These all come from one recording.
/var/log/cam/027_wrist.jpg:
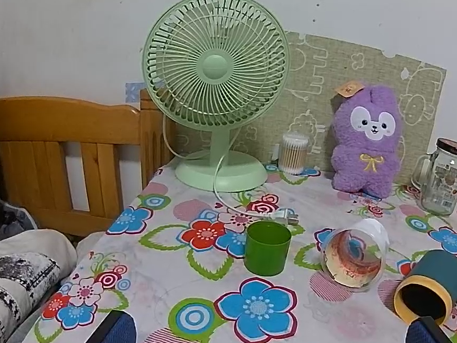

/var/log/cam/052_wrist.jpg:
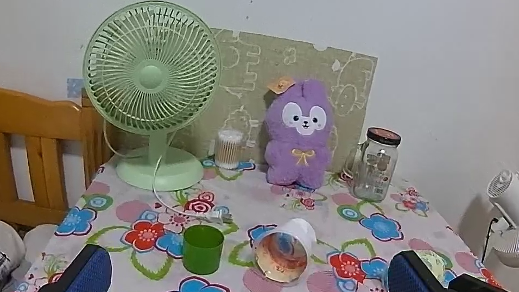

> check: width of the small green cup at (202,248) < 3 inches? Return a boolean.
true
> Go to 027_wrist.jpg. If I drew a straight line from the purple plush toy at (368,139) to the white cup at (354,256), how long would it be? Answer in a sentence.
From the purple plush toy at (368,139) to the white cup at (354,256) it is 10.2 inches.
